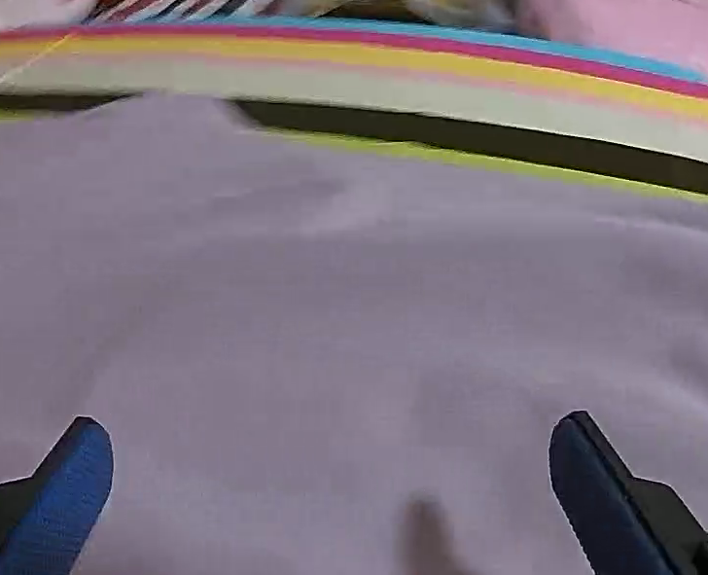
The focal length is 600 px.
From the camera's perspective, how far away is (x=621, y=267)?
206mm

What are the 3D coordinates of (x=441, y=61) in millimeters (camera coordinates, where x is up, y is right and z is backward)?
(170, 67, -430)

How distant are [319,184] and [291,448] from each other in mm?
138

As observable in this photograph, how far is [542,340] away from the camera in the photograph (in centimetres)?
18.5

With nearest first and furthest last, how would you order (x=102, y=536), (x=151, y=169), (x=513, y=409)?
(x=102, y=536) → (x=513, y=409) → (x=151, y=169)

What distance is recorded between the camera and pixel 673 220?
9.11 inches

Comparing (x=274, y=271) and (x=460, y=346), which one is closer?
(x=460, y=346)

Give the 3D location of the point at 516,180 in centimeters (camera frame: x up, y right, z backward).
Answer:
(4.9, 7.5, -26.7)

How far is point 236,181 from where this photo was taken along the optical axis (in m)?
0.268

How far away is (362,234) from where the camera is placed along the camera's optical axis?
0.234 metres

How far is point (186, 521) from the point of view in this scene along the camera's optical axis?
0.457 ft

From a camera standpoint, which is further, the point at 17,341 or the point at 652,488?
the point at 17,341

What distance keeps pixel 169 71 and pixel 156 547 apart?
14.61 inches

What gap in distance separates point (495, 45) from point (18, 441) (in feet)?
1.501

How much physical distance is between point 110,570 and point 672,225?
0.751 feet

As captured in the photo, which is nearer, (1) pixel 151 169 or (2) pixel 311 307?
(2) pixel 311 307

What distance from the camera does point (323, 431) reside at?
163 mm

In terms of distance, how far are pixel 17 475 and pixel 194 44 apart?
41.0 centimetres

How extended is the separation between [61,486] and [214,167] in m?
0.208

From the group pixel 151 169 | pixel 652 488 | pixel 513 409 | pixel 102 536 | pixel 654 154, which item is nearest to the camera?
pixel 652 488

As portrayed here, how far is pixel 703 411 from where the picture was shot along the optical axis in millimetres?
159

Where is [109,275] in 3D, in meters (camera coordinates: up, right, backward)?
(0.004, -0.093, -0.217)

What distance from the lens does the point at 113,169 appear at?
27.1 cm
